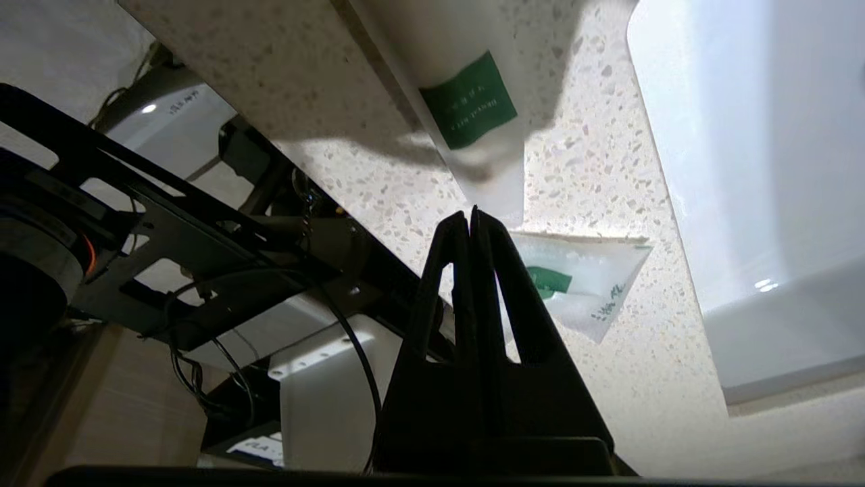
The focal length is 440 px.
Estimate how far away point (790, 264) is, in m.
0.424
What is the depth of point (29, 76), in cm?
103.5
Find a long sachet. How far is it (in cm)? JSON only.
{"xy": [467, 101], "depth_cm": 15.2}
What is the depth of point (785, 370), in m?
0.456
